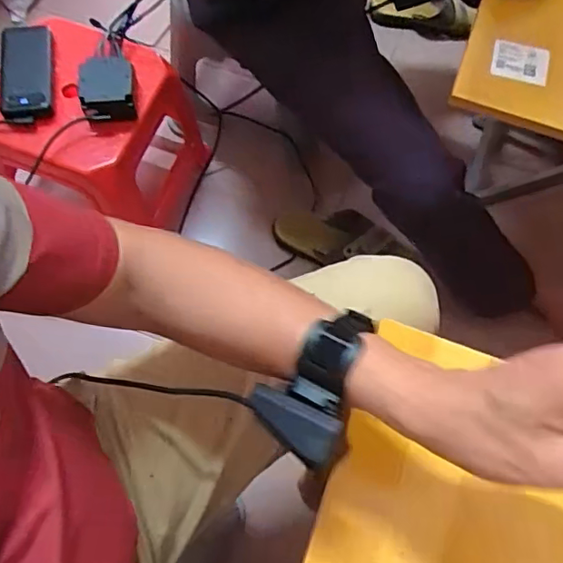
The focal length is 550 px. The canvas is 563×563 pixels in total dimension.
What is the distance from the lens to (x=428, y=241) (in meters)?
0.85

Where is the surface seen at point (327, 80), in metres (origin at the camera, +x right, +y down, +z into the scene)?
(0.064, -0.281, 0.769)

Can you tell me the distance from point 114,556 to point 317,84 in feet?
2.07

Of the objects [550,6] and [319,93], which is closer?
[550,6]

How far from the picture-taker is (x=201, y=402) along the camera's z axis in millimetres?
489

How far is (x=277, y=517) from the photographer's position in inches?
33.52

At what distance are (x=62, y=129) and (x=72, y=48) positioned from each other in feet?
0.64

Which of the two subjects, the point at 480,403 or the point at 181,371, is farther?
the point at 181,371

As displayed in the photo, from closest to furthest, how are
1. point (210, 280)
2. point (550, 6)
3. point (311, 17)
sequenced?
point (210, 280) → point (550, 6) → point (311, 17)

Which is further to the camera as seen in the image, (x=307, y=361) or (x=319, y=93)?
(x=319, y=93)

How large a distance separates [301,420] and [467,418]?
0.329 ft

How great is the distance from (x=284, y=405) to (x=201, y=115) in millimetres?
794

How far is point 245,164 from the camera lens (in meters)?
1.07

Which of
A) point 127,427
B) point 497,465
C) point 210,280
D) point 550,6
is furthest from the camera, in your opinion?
point 550,6

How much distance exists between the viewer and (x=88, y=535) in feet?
1.21

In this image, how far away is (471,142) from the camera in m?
1.17

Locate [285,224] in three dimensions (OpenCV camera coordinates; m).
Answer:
(0.008, -0.112, 1.077)

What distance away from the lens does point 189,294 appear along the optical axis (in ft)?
1.24

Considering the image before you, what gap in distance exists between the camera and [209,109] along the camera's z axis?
1012 millimetres

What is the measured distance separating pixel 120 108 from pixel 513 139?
0.78 m

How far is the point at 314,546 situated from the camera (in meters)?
0.41

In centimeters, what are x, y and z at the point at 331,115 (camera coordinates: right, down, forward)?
(6.9, -22.7, 75.4)

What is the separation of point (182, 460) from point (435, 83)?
1.00 m
